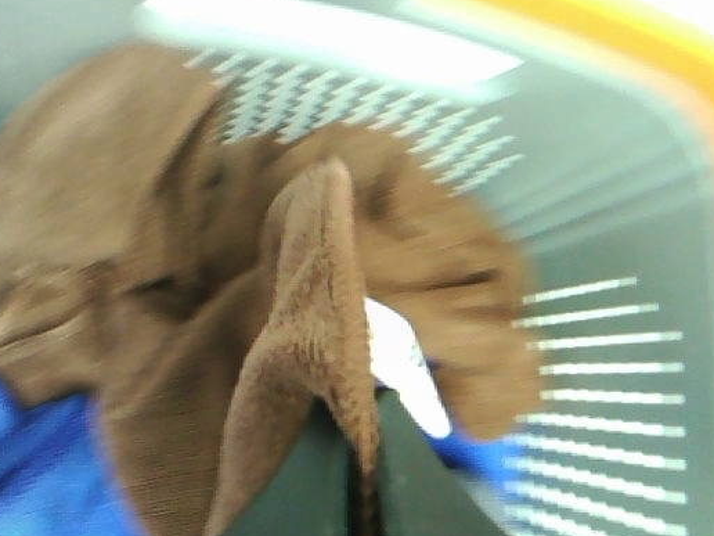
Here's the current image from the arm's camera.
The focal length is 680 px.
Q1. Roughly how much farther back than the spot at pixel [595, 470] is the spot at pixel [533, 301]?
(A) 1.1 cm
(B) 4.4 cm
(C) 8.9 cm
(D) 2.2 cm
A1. B

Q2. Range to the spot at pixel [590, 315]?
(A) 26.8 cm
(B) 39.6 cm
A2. A

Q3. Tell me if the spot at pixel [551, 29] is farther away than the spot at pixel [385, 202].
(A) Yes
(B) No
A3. B

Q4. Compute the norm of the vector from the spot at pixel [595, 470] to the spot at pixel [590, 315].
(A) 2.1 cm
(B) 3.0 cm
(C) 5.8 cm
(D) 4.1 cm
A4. C

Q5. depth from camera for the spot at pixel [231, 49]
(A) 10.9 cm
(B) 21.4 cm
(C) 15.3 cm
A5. B

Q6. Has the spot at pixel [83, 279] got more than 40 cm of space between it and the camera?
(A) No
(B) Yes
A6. A

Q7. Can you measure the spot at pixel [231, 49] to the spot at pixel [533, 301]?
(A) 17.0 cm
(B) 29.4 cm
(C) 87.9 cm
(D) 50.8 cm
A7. A

